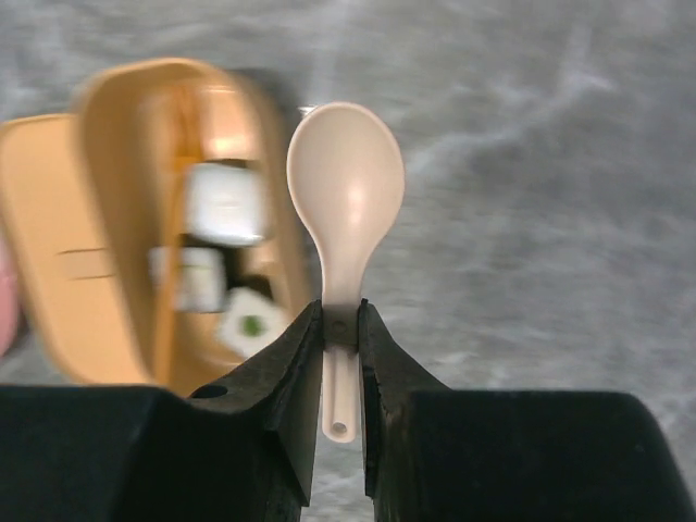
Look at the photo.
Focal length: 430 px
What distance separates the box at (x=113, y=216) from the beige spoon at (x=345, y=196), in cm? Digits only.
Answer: 16.6
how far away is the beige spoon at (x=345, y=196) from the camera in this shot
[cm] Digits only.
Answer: 13.1
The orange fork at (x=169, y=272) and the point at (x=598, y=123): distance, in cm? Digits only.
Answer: 23.3
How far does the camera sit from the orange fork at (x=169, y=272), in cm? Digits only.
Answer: 23.4
